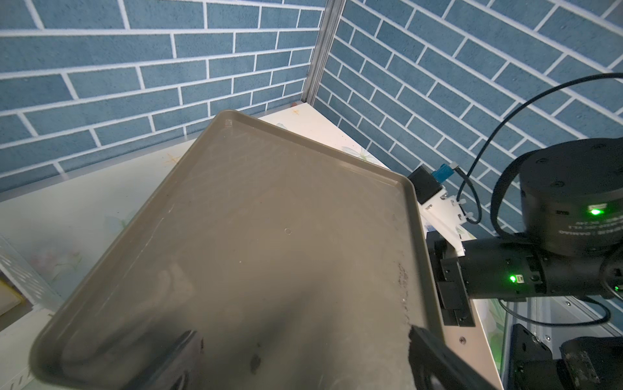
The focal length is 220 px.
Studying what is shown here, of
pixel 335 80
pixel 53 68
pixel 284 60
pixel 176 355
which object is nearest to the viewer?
pixel 176 355

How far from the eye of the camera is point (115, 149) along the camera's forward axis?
1.295ft

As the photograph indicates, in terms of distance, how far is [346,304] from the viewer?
13.6 cm

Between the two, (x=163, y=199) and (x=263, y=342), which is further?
(x=163, y=199)

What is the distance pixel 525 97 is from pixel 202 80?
0.64 m

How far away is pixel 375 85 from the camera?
1.946 ft

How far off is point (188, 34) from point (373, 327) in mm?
477

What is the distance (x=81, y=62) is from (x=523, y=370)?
81.2 cm

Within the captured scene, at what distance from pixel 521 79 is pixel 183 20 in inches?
24.56

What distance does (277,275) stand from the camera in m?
0.13

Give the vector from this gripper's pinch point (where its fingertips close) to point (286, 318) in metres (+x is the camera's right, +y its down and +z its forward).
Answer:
(-0.011, 0.008, 0.029)

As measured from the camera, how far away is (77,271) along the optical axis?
0.915ft

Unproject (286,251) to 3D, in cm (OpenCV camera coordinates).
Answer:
(-1.2, 2.6, 14.3)

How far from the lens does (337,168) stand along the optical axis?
8.07 inches

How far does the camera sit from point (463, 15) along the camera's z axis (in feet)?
1.43

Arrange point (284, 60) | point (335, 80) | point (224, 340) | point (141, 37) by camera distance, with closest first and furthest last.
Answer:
point (224, 340)
point (141, 37)
point (284, 60)
point (335, 80)

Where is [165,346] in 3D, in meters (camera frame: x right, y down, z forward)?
(-0.065, 0.060, 0.101)

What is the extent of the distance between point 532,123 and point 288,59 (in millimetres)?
563

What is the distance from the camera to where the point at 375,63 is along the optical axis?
57.0 centimetres

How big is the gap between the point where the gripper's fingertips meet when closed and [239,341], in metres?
0.04

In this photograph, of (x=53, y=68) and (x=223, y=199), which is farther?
(x=53, y=68)

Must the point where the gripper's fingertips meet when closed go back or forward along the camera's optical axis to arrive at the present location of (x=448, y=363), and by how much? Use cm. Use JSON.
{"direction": "back", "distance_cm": 2.5}

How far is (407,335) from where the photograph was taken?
0.454 ft

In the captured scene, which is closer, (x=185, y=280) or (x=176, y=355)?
(x=176, y=355)

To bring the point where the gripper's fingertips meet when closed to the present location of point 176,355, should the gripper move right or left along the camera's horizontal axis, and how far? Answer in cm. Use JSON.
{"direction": "left", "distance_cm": 4.3}

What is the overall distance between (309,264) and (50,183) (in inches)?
17.94

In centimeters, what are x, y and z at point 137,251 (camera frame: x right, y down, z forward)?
(-9.3, 2.2, 12.0)
